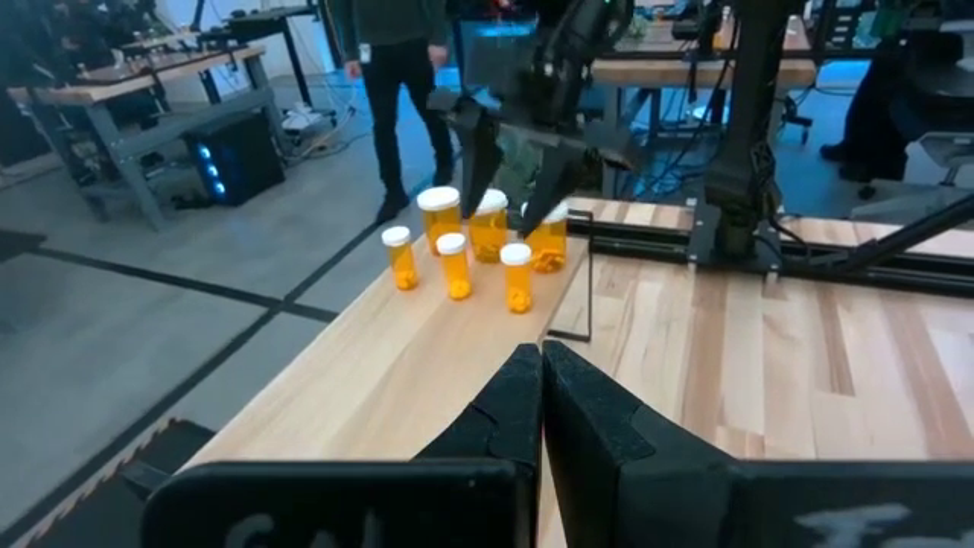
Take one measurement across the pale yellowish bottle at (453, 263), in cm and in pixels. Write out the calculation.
Real size ≈ 6.6 cm
Edges: (449, 233), (458, 299)
Size in the image = √((458 − 449)² + (299 − 233)²) = 67 px
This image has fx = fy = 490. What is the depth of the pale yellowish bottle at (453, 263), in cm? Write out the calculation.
Distance = focal length × real size ÷ size in the image = 490 × 6.6 ÷ 67 = 48.3 cm
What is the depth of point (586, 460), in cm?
7.1
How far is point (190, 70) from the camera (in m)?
3.081
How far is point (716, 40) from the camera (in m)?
1.777
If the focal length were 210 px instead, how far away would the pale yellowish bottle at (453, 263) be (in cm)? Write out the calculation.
Distance = focal length × real size ÷ size in the image = 210 × 6.6 ÷ 67 = 20.7 cm
